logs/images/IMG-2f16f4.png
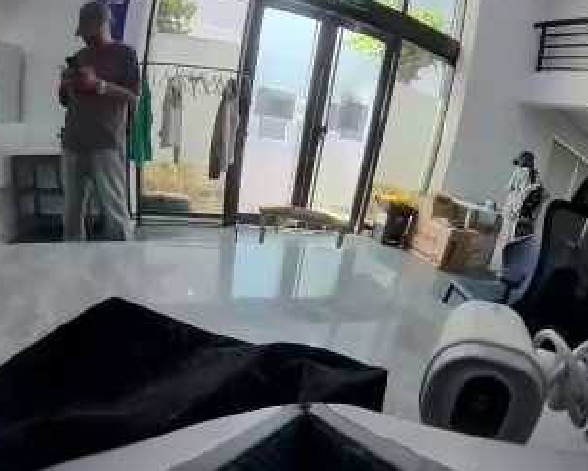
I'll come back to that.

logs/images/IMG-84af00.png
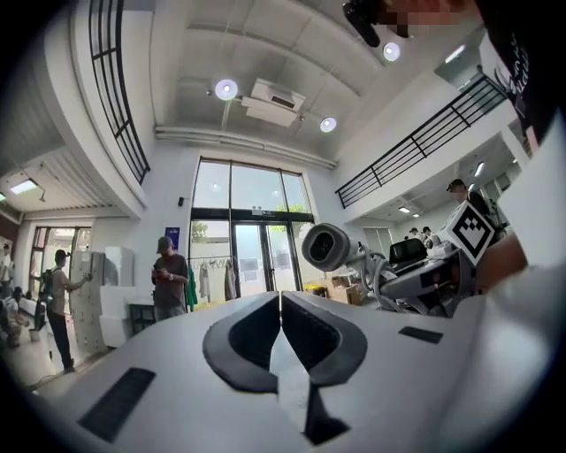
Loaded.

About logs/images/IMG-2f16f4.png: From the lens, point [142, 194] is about 2.78 m away.
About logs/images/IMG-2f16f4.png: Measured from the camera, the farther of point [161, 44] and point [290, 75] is point [290, 75].
